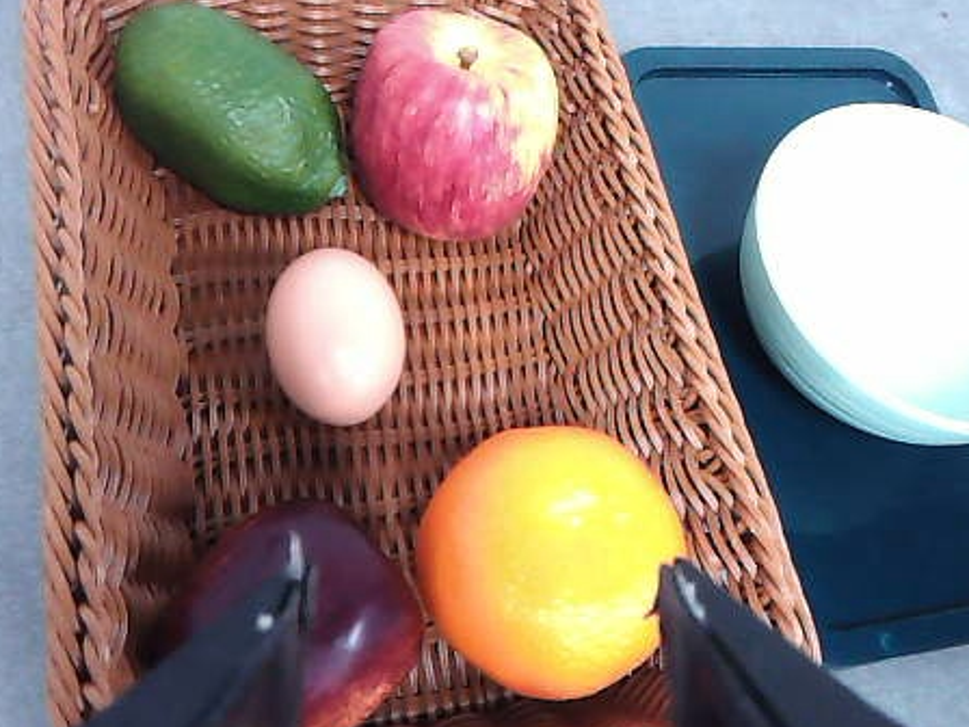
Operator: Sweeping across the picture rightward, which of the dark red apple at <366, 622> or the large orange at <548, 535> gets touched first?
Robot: The dark red apple.
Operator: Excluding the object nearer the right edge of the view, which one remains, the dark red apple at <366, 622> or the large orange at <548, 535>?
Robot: The dark red apple.
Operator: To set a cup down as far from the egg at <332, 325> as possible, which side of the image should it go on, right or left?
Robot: Right.
